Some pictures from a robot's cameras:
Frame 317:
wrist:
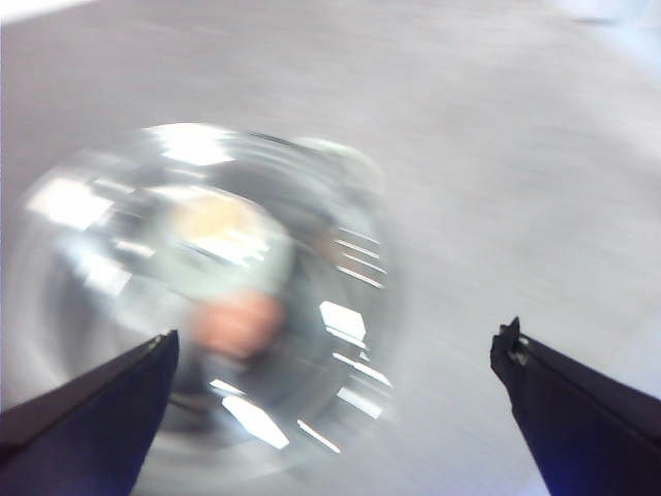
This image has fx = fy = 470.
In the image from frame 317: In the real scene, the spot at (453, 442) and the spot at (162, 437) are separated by 26.1 cm, point to point.
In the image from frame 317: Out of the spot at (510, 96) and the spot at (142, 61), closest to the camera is the spot at (142, 61).
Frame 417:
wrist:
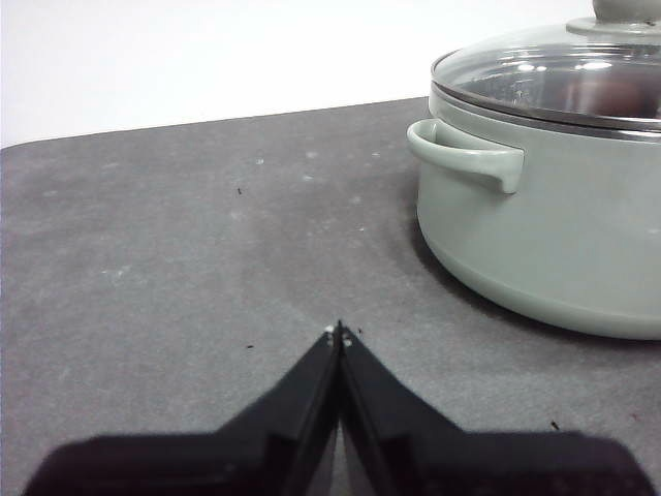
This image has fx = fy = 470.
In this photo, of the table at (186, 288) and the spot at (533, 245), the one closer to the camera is the spot at (533, 245).
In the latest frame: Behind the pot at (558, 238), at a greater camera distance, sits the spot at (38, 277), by 13.7 cm.
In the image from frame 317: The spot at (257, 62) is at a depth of 62.6 cm.
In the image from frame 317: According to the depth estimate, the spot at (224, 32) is 64.7 cm from the camera.
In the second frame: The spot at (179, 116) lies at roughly 72.7 cm from the camera.
